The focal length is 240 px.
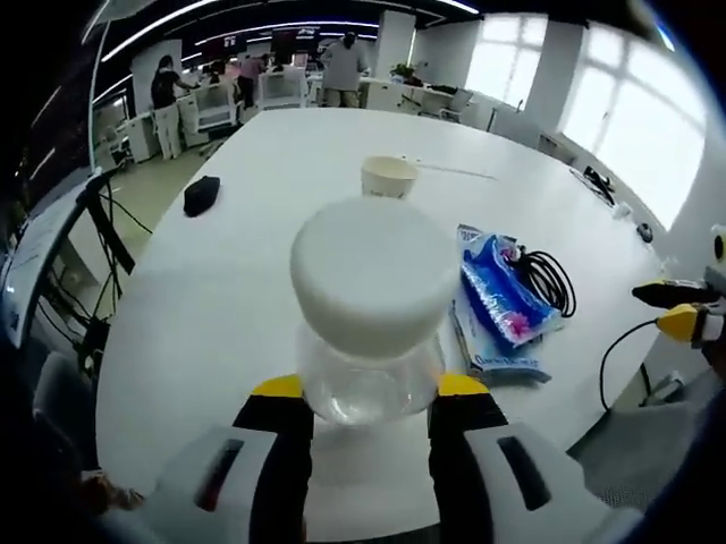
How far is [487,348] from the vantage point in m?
0.206

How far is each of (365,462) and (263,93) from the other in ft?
8.623

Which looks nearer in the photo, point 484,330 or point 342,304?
point 342,304

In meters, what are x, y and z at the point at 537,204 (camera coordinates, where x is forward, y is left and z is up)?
(0.480, -0.422, 0.163)

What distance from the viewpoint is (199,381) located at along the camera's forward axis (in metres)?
0.162

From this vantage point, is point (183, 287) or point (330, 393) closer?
point (330, 393)

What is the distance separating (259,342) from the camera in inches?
7.88

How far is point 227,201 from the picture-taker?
1.102 ft

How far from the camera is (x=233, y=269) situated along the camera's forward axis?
0.821 feet

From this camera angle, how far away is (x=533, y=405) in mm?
177

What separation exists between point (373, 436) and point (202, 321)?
0.201 m

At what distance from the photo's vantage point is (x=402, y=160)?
30.0 cm

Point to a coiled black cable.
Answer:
[553,283]

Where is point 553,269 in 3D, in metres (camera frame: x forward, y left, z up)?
(0.292, -0.285, 0.000)

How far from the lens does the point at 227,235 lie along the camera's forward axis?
0.937ft

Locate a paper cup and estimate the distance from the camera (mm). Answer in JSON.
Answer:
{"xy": [390, 175], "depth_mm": 287}

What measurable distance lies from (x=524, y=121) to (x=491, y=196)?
5.444ft

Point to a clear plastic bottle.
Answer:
(369, 340)

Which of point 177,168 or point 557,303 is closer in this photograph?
point 557,303

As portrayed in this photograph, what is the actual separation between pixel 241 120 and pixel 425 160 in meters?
2.624
